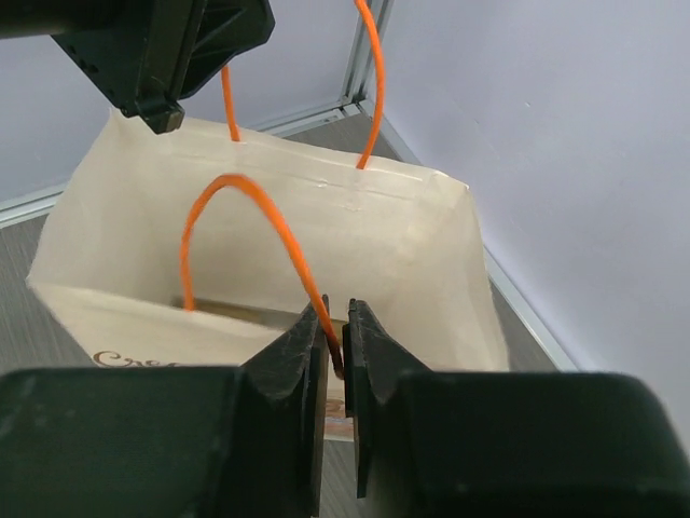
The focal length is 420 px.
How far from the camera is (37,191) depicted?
0.51m

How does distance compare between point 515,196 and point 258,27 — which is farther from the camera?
point 515,196

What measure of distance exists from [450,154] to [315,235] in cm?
34.0

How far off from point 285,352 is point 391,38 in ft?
1.95

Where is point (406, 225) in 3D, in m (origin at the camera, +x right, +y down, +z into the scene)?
(0.041, -0.023, 0.290)

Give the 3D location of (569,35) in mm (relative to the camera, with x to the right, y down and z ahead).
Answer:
(206, -206, 386)

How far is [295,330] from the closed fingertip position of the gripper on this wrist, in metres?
0.04

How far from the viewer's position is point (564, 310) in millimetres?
514

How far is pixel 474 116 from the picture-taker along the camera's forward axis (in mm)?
517

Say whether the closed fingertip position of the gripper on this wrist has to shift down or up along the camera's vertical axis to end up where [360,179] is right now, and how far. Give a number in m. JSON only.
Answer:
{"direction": "up", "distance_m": 0.066}

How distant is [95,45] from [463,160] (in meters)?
0.50

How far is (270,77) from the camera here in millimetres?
572

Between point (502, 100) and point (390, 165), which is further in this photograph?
point (502, 100)

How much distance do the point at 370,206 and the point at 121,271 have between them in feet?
0.54

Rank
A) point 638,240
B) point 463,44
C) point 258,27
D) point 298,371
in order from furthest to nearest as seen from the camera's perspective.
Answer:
point 463,44 > point 638,240 > point 258,27 > point 298,371

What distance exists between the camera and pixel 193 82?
0.569 feet

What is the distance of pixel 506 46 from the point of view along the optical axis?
1.459 ft

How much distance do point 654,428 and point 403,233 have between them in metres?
0.27

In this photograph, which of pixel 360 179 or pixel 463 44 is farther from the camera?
pixel 463 44

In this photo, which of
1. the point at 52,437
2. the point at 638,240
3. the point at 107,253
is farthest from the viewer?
the point at 638,240

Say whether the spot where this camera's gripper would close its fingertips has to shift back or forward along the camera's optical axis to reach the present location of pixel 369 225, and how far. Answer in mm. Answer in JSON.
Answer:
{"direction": "forward", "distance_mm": 145}

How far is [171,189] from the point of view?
0.869 ft

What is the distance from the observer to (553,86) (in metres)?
0.42

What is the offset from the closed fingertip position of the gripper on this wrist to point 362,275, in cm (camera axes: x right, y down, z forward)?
(1.6, -0.4, 20.4)

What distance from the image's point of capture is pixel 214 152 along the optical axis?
0.798ft

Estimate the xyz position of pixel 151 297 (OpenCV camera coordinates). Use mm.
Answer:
(-155, 31, 334)

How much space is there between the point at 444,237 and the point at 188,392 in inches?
10.01
